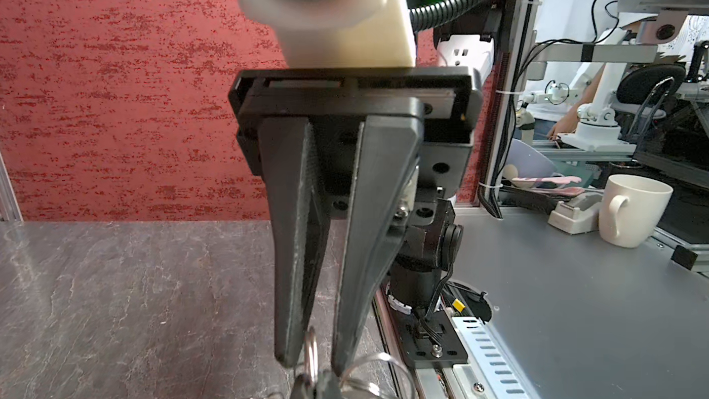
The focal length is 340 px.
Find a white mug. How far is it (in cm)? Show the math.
Position in the image: (637, 197)
Edge pixels: (620, 245), (642, 177)
Span in the image = √((642 - 620)² + (245 - 177)²) = 71 px
True span ≈ 11.4 cm
Depth = focal length × true span / span in the image = 340 × 11.4 / 71 = 54.6 cm
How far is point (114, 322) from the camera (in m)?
0.432
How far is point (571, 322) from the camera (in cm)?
43.3
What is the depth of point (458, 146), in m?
0.134
